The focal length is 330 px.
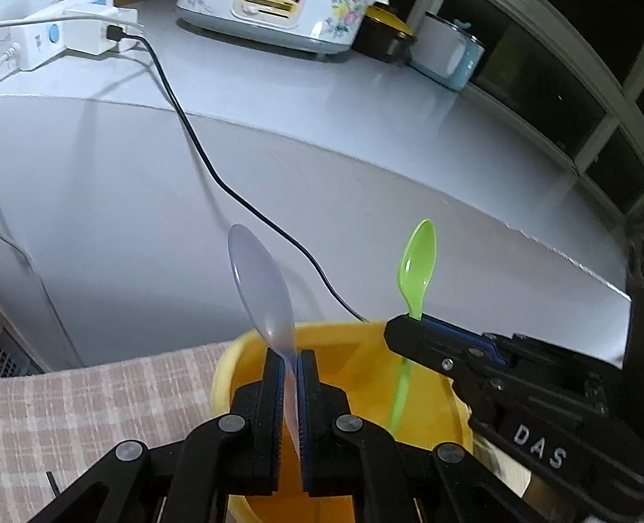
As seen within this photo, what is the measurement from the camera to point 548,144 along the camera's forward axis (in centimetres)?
95.9

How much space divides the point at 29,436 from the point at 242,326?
269 mm

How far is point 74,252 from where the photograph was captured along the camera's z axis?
276mm

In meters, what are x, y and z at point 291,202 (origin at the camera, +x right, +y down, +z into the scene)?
(-0.022, -0.043, 0.237)

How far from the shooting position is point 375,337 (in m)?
0.201

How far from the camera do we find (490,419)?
8.1 centimetres

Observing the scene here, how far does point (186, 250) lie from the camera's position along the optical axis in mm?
281

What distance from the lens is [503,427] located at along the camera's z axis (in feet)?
0.247

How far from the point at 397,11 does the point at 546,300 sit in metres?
0.830

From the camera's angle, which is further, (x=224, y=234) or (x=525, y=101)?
(x=525, y=101)

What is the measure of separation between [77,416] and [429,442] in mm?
265

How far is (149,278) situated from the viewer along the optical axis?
30.9 cm

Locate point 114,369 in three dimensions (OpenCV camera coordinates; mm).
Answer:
(-174, 91, 228)

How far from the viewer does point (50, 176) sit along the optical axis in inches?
8.02

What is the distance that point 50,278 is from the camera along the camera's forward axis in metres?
0.306

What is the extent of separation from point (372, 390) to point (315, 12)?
38.4 cm

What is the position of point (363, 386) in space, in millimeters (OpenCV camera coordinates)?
(32, 91, 228)

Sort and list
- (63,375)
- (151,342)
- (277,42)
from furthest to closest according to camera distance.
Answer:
(151,342)
(277,42)
(63,375)

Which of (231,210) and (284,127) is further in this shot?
(231,210)

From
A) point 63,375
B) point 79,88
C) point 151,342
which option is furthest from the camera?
point 151,342

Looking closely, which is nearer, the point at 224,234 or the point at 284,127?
the point at 284,127

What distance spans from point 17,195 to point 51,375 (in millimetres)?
178

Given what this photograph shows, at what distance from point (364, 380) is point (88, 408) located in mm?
222
